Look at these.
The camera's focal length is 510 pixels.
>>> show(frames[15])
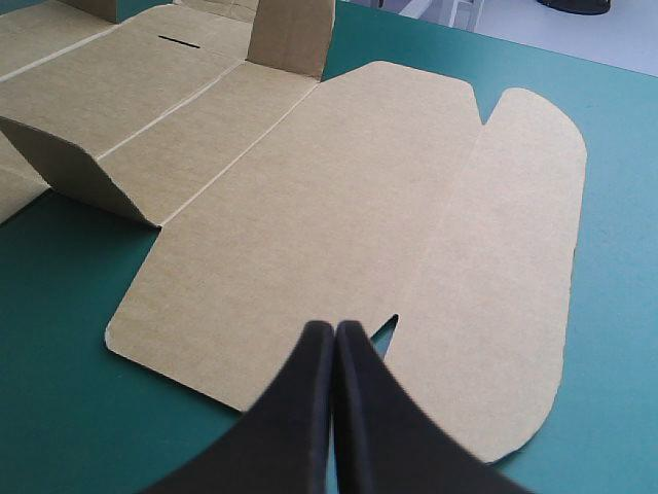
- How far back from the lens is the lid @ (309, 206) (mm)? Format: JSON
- {"value_mm": 408}
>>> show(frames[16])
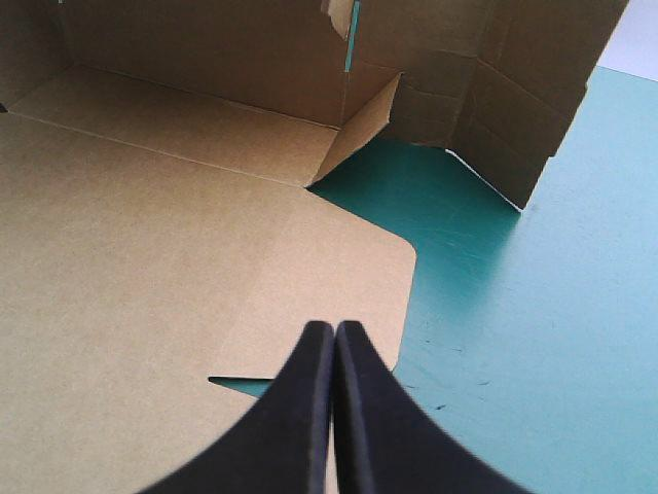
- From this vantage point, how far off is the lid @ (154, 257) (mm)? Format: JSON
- {"value_mm": 345}
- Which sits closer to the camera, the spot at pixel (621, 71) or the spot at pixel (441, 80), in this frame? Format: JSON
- {"value": "spot at pixel (441, 80)"}
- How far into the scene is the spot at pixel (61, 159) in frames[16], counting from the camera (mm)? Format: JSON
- {"value_mm": 410}
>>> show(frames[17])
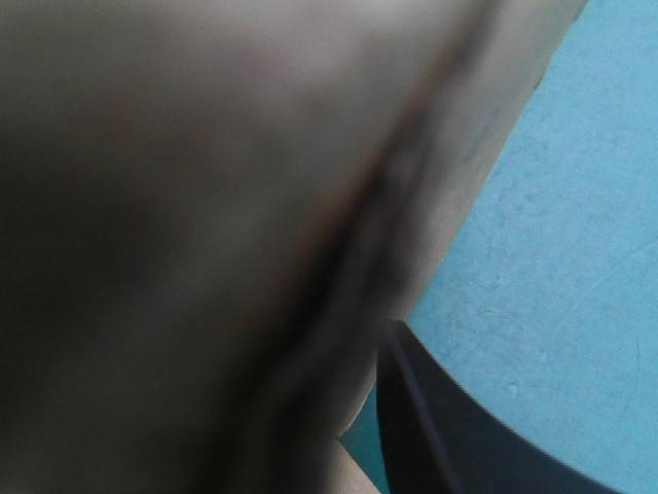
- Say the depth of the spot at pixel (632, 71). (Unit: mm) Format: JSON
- {"value_mm": 220}
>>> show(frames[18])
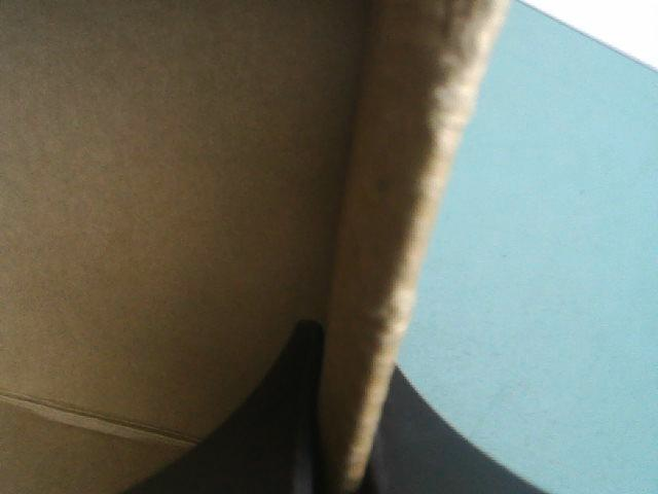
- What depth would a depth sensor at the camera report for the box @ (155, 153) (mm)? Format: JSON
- {"value_mm": 152}
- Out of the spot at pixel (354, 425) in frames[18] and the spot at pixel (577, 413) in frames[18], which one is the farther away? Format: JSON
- {"value": "spot at pixel (577, 413) in frames[18]"}
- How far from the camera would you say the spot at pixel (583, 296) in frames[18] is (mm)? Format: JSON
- {"value_mm": 366}
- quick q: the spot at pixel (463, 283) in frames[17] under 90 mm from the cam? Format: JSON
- {"value": false}
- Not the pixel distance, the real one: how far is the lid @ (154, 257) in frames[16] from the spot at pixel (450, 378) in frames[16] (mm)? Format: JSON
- {"value_mm": 206}
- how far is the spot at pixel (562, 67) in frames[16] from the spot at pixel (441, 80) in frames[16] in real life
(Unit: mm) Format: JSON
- {"value_mm": 105}
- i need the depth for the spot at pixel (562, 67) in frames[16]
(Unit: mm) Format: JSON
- {"value_mm": 344}
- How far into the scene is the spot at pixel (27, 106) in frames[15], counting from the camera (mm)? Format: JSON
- {"value_mm": 485}
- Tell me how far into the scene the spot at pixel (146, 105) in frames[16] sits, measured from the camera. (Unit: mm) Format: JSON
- {"value_mm": 481}
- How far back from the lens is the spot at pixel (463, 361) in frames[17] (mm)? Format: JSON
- {"value_mm": 190}
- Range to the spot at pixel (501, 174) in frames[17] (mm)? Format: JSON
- {"value_mm": 206}
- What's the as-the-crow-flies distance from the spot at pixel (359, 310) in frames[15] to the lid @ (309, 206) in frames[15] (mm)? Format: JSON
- {"value_mm": 108}
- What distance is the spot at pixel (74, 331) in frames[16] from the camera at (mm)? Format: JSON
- {"value_mm": 297}
